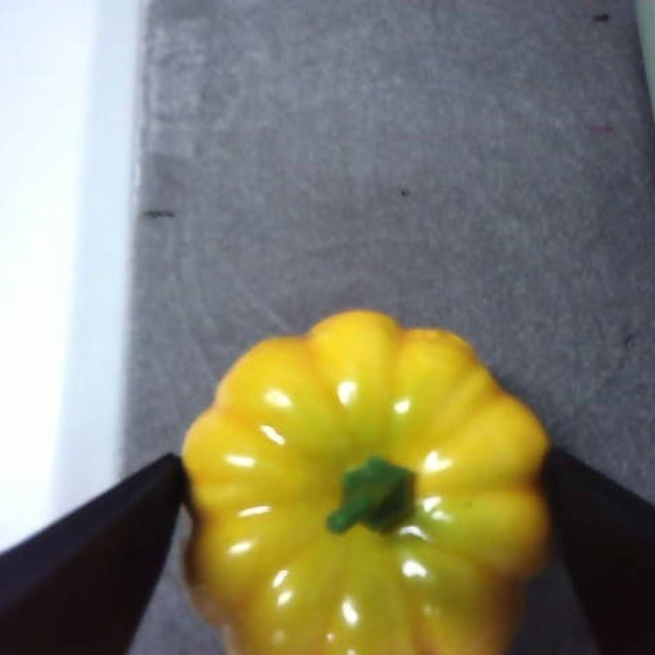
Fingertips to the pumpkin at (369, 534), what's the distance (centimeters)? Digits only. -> 1.9
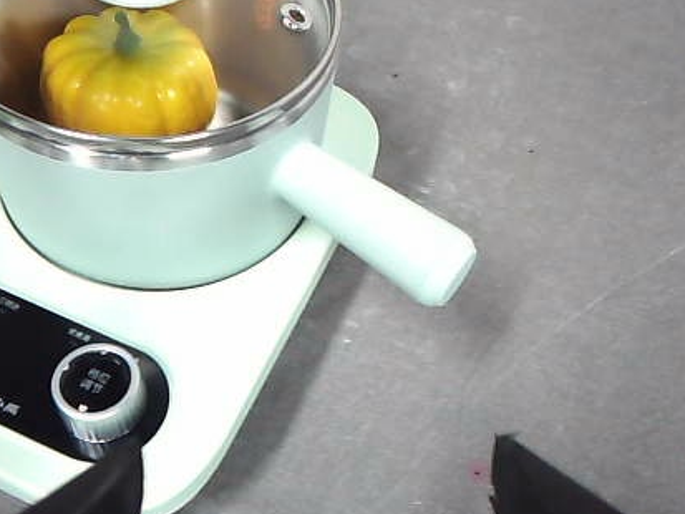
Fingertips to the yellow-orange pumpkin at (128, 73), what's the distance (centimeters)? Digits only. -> 25.5
